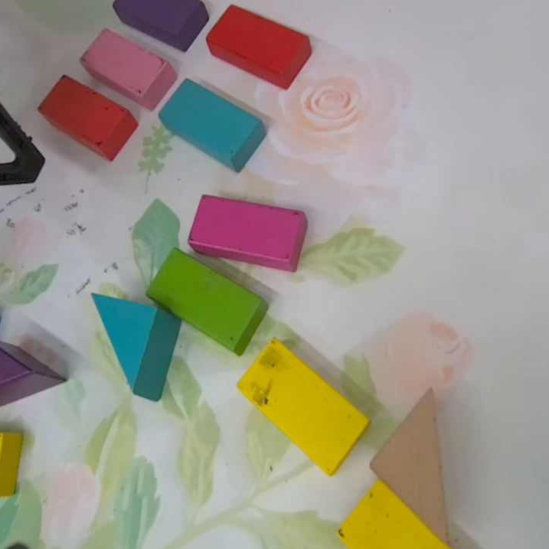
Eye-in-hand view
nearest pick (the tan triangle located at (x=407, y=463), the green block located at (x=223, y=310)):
tan triangle
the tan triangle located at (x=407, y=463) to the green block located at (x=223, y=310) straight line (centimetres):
11.2
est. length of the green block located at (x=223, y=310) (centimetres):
6.2
